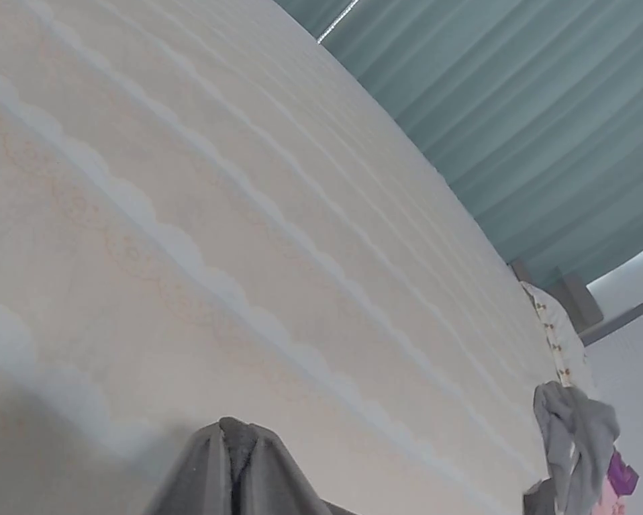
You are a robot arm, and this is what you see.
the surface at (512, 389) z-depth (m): 0.470
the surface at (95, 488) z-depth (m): 0.074
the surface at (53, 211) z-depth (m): 0.104
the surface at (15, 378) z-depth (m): 0.071
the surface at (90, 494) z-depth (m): 0.072
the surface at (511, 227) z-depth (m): 1.599
